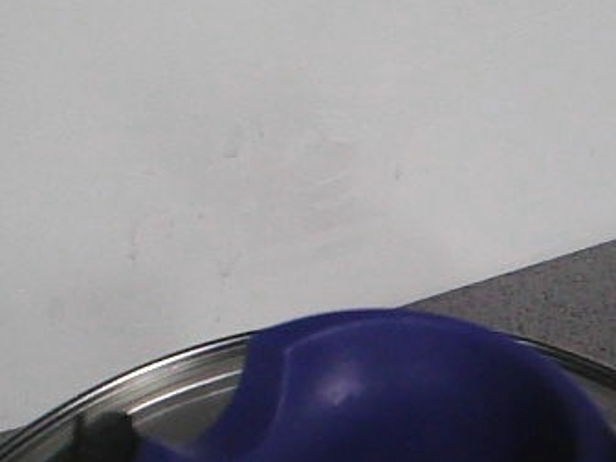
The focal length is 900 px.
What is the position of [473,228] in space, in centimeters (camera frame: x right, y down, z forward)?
(8.5, -0.1, 45.9)

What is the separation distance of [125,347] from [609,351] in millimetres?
221

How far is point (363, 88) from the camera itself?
1.292ft

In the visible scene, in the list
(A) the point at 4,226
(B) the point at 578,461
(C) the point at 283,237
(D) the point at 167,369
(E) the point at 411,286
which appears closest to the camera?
(B) the point at 578,461

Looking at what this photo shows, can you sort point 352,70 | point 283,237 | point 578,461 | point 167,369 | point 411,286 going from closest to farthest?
point 578,461, point 167,369, point 352,70, point 283,237, point 411,286

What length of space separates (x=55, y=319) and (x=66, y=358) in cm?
2.1

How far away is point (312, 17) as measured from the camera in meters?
0.369

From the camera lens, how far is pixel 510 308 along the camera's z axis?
44.1 centimetres

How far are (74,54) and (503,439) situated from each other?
262 millimetres

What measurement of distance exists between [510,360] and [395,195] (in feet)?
1.012

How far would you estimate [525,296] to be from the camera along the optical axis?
0.450 metres

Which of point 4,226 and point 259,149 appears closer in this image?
point 4,226

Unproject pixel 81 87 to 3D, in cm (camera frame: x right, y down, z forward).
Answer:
(-8.4, -5.4, 34.5)

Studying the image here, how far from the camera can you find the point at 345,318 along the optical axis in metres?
0.130

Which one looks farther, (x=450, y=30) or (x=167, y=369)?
(x=450, y=30)

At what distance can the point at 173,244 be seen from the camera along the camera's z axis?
0.396 meters

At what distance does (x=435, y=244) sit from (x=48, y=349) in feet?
0.619

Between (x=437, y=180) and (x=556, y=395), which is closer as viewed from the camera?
(x=556, y=395)

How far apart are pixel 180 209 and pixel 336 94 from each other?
8.3cm

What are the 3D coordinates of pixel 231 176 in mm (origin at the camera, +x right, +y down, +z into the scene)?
(-32, -23, 390)

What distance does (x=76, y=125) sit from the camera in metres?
0.351

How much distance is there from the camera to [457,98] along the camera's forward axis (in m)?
0.415

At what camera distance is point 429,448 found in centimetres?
12.1
